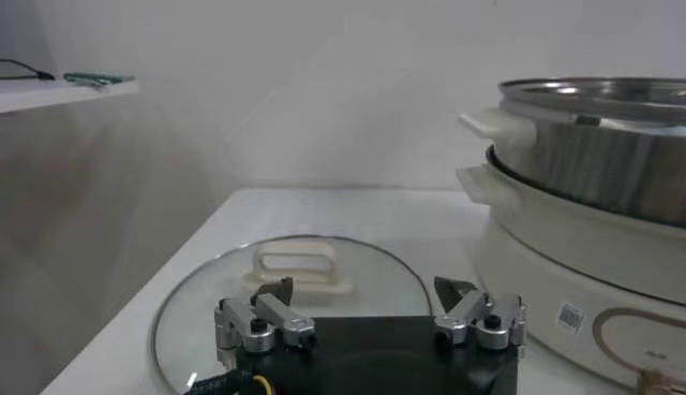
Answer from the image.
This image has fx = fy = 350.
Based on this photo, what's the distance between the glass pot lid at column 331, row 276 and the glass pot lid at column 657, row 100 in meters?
Approx. 0.424 metres.
